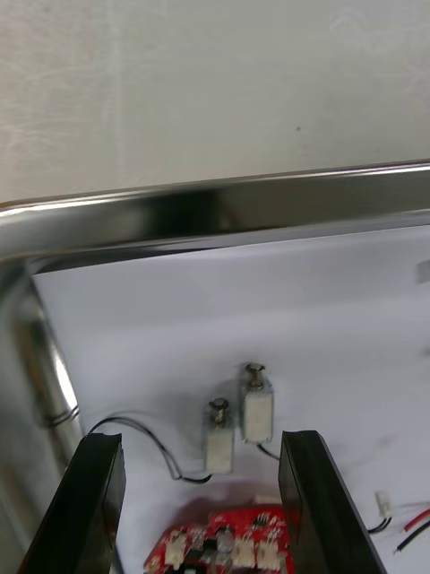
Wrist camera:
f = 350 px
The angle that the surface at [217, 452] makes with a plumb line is 85 deg.
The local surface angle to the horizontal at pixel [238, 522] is 6 deg.
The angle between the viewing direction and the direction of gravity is 22 deg.
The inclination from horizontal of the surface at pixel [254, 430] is 3 deg.
